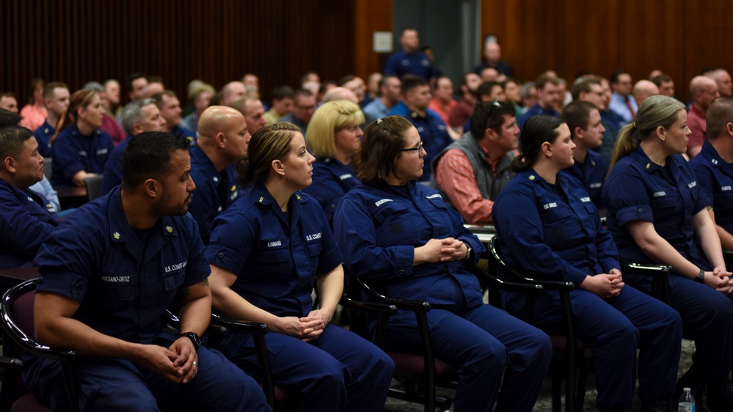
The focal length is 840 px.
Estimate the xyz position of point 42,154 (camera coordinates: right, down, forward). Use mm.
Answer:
(-2511, -401, 6516)

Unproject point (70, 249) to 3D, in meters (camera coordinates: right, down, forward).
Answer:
(-0.80, 0.12, 2.28)

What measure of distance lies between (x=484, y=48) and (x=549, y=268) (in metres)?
10.6

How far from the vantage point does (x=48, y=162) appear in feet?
19.5

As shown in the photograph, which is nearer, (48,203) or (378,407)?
(378,407)

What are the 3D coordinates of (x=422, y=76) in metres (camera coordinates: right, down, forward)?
(0.82, -1.87, 12.12)

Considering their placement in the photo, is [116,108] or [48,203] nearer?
[48,203]

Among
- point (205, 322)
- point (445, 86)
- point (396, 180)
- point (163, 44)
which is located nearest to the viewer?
point (205, 322)

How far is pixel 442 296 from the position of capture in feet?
10.3

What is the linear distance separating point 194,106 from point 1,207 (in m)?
6.78

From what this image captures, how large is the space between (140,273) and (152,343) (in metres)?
0.23

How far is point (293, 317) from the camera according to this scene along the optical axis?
282cm

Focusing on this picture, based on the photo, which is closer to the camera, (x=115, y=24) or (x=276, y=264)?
(x=276, y=264)

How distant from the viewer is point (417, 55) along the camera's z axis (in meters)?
12.4

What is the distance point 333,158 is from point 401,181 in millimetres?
1029

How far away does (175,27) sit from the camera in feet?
38.4

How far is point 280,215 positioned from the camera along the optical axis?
9.51 ft

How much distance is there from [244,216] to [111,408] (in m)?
0.82

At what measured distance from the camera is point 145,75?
11.3m

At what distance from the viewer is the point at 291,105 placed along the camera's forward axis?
889cm

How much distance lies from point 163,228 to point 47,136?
511 cm

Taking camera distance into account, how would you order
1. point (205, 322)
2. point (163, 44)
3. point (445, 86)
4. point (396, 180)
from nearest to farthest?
1. point (205, 322)
2. point (396, 180)
3. point (445, 86)
4. point (163, 44)

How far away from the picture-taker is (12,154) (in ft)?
11.1
